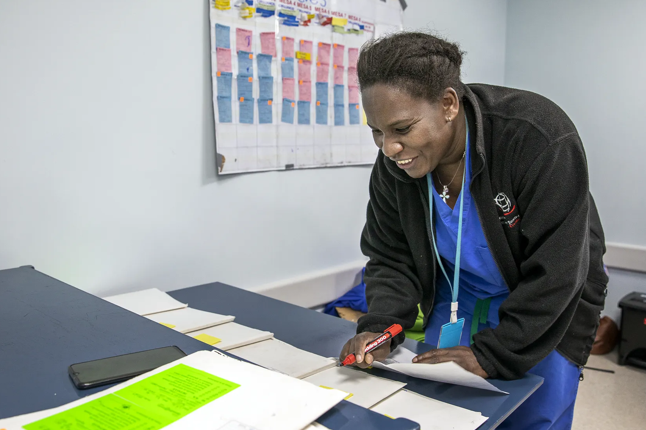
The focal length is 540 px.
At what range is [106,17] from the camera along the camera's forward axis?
164 cm

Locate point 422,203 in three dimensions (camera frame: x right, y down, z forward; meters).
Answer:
(0.25, -0.03, 1.34)

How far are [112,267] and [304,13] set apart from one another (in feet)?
4.09

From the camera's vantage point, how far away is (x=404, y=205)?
1.35 metres

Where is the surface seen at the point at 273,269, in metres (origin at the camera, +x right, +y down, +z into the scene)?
(-0.20, 0.23, 2.24)

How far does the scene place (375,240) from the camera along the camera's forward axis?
144 cm

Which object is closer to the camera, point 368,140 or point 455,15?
point 368,140

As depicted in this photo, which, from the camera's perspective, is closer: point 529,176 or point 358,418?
point 358,418

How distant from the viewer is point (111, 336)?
934 mm

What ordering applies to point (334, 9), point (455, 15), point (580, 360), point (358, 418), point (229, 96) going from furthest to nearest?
point (455, 15) > point (334, 9) > point (229, 96) > point (580, 360) > point (358, 418)

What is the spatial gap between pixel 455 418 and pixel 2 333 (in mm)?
815

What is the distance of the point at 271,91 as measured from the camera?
211 centimetres

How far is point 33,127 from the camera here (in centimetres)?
152

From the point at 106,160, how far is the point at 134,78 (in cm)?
28

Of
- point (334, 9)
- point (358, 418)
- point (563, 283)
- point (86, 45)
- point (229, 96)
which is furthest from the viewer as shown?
point (334, 9)

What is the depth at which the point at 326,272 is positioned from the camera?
96.3 inches

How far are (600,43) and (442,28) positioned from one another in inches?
41.8

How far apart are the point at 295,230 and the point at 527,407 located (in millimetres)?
1239

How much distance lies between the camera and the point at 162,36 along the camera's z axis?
178 cm

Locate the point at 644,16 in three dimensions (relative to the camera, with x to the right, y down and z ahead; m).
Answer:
(1.85, -1.14, 3.07)

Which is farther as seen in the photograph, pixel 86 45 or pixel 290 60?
pixel 290 60

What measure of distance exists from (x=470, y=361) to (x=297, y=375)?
0.37 m

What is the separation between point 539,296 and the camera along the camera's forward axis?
1.11 metres
